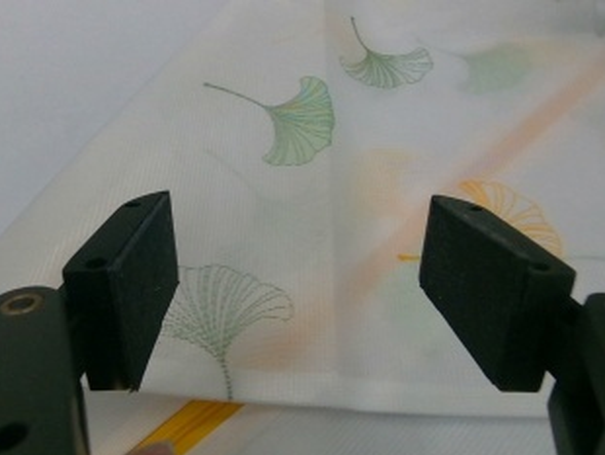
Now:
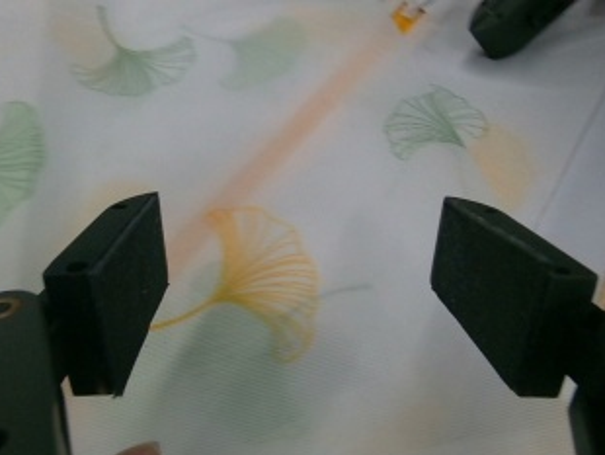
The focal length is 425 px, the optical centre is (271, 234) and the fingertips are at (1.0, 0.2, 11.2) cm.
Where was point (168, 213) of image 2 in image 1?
[428, 177]
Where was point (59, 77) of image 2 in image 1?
[334, 64]
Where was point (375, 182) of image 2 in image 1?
out of view
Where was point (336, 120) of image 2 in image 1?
[565, 128]
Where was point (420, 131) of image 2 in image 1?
out of view
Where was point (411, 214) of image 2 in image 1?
out of view
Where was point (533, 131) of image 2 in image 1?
out of view
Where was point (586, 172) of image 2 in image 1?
out of view
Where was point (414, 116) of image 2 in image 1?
out of view
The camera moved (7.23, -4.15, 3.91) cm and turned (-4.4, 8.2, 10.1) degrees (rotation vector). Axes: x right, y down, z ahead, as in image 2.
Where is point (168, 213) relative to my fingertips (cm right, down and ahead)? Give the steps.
Match in image 1: (428, 177)
Lens distortion: small
Without the rotation = (428, 177) rotated by (4.4, -8.2, -10.1) degrees = (349, 125)
Disparity in x = 349 - 168 = 181 px
Pixels from centre = 349 - 271 = 78 px
Depth = (focal length * move right - pixels from centre * move ahead) / disparity = (425 * 7.23 - 78 * 3.91) / 181 = (3072.75 - 304.98) / 181 = 2767.77 / 181 = 15.3 cm
Right of the camera = (x - centre x) * depth / focal length = (168 - 271) * 15.3 / 425 = -3.7 cm
Down from the camera = (y - centre y) * depth / focal length = (213 - 234) * 15.3 / 425 = -0.8 cm
From the fingertips = (right, down, depth) - fingertips = (-3.7, -0.8, 15.3) - (1.0, 0.2, 11.2) = (-4.7, -1.0, 4.1) cm
Would closing now pinch that exact spot? no
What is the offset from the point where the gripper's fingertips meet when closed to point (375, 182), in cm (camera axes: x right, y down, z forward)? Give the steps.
Match in image 1: out of view, so can't triangulate
Depth ≈ 15.9 cm
Right of the camera = (x - centre x) * depth / focal length = (375 - 271) * 15.9 / 425 = 3.9 cm
Down from the camera = (y - centre y) * depth / focal length = (182 - 234) * 15.9 / 425 = -1.9 cm
From the fingertips = (right, down, depth) - fingertips = (3.9, -1.9, 15.9) - (1.0, 0.2, 11.2) = (2.9, -2.1, 4.7) cm
Would closing now pinch that exact spot? no
